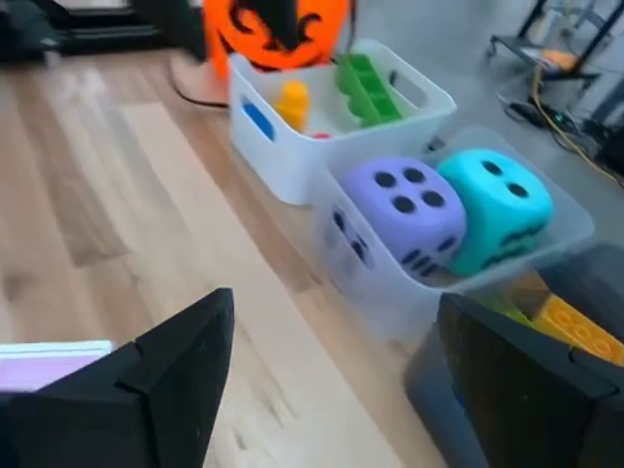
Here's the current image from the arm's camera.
Q: In terms of depth, which comes first from the camera: the spot at 538,181 or the yellow brick @ 291,100?
A: spot at 538,181
Q: Please tell me the depth of the spot at 319,328 as seen from the camera. [centimeters] Just the number.
A: 31.0
Q: Give me the depth of the spot at 9,291. [centimeters] Just the number.
A: 27.0
Q: depth from camera for the spot at 538,35
[centimeters] Just the number.
A: 317.8
Q: Distance from the yellow brick @ 291,100 to the spot at 538,35 (centimeters)? Just the number.
A: 352.2
Q: What's the camera's distance to the spot at 349,274 (centimeters)? Just the number.
A: 31.6
Q: how far away is the spot at 341,48 from the camera in this shot
[centimeters] Just the number.
A: 49.4
Q: For this image, determine the depth of the spot at 566,138. [centimeters] Just the number.
A: 254.6
